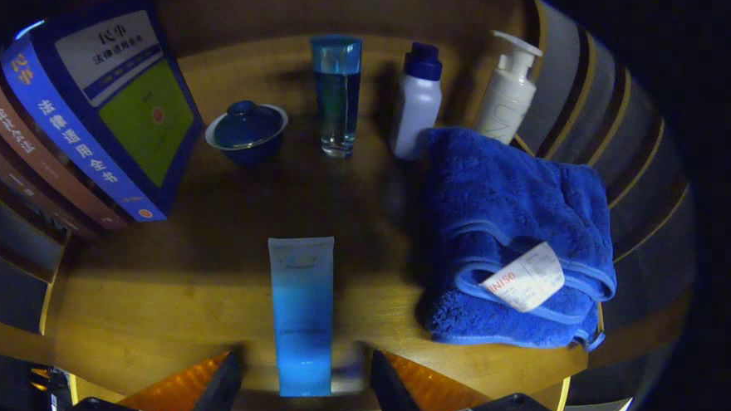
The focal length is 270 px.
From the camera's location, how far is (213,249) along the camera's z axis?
0.592 ft

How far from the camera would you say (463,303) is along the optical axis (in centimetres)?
13.3

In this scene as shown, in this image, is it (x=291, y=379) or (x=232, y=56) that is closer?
(x=291, y=379)

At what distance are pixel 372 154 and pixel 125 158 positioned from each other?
0.216 meters

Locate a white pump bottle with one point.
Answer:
(506,89)

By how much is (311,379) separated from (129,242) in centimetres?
20.8

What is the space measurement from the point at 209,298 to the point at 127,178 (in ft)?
0.408

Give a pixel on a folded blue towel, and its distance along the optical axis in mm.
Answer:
(508, 226), 134 mm

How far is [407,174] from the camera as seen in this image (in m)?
0.251

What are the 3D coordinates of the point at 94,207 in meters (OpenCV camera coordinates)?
(-0.237, -0.014, 0.154)

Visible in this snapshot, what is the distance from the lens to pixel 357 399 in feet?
0.415

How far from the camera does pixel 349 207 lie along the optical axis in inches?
8.62

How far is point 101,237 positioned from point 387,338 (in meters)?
0.282

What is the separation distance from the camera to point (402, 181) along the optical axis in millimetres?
244

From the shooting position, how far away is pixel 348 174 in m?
0.242

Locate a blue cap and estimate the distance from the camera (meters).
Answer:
(424, 62), 0.168 meters

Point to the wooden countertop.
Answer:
[159, 308]

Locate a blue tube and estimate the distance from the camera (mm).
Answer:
[301,317], 143 mm

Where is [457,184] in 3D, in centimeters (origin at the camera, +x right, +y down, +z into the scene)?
(5.1, -1.5, 14.5)

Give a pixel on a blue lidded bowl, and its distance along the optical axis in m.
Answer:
[246, 129], 0.204 m

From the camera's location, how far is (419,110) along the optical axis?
200mm

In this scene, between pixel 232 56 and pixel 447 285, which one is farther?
pixel 232 56

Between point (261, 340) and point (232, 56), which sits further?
point (232, 56)
